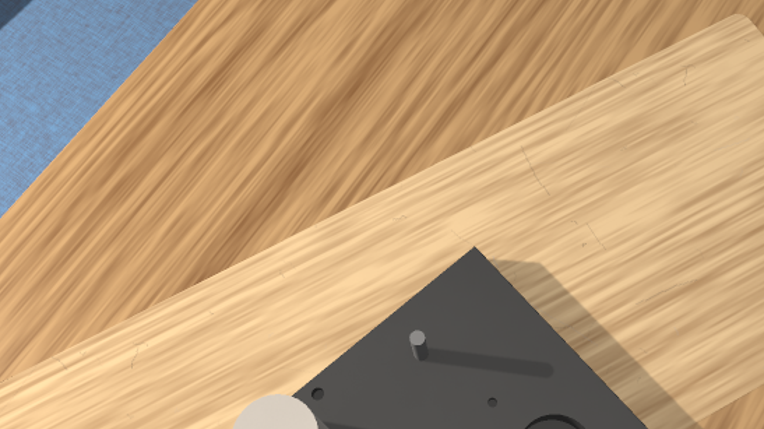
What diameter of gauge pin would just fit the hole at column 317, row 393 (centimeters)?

0.7

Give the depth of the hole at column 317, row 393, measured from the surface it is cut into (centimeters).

0.7

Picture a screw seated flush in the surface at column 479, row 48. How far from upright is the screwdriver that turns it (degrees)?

0

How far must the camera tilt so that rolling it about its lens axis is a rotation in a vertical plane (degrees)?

65

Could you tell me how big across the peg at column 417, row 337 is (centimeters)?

0.8

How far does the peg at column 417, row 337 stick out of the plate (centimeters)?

3.3

